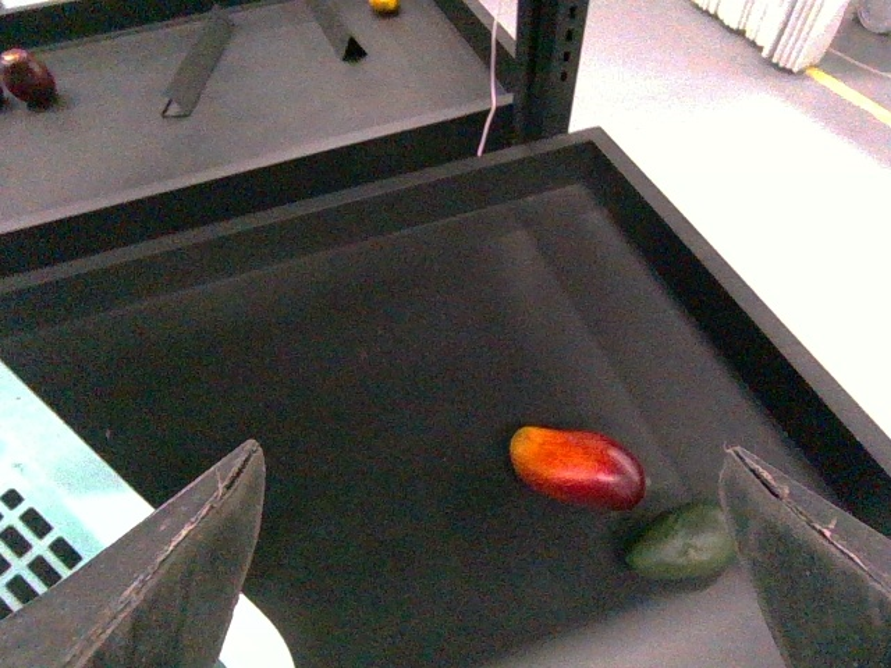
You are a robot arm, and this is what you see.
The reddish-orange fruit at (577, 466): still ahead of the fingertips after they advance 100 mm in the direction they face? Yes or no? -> Yes.
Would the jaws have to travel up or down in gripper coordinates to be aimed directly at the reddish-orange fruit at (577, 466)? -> Shift down.
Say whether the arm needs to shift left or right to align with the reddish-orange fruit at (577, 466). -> That's right.
